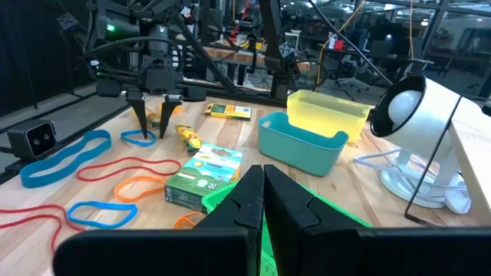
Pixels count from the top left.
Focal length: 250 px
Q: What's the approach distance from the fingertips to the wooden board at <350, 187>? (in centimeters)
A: 26.0
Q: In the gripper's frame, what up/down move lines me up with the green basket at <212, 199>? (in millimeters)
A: down 97
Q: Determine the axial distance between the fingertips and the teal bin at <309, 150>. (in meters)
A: 0.282
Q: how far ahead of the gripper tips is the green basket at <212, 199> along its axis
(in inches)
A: 4.9
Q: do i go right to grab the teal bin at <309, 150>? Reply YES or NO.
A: YES
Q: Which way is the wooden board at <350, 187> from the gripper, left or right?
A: right
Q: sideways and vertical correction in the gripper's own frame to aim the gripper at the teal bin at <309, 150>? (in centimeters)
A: right 9.7 and down 11.0
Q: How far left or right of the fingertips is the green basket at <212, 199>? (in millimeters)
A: left 44
